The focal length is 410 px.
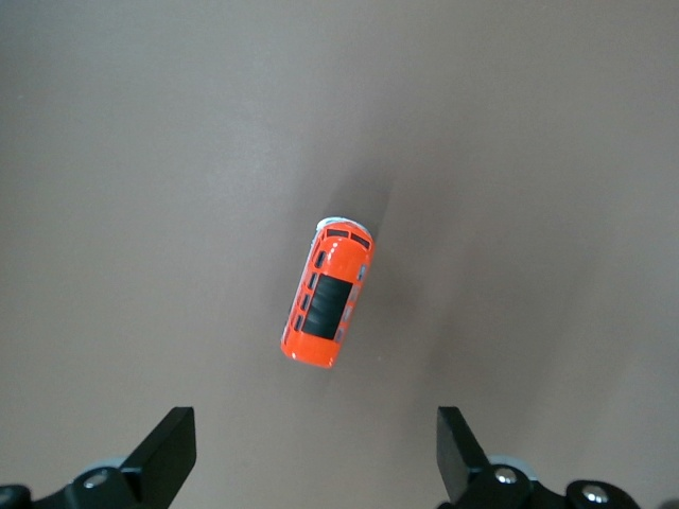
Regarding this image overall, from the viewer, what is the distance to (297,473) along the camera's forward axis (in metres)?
0.410

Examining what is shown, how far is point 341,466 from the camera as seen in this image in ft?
1.355

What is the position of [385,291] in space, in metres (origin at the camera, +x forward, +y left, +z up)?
(0.383, -0.040, -0.030)

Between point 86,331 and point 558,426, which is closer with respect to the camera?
point 86,331

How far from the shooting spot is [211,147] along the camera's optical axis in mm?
346

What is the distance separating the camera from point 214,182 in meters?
0.351

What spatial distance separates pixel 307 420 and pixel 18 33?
406 mm

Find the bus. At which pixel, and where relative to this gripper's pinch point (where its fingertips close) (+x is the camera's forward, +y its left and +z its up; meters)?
(327, 306), offset (0.162, 0.002, 0.024)

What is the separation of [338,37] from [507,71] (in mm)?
149

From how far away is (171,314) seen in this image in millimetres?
369

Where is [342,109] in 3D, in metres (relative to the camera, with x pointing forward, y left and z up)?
(0.349, 0.001, 0.127)

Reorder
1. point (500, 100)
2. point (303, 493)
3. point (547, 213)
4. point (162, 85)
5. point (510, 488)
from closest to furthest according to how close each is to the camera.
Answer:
point (510, 488) < point (162, 85) < point (500, 100) < point (547, 213) < point (303, 493)

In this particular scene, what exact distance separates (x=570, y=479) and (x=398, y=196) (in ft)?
1.182

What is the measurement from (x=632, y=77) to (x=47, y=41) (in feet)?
1.620

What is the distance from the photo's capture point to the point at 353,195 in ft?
1.194

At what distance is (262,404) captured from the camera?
0.393m

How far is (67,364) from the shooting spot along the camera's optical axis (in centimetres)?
36.9

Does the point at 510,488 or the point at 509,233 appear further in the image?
the point at 509,233
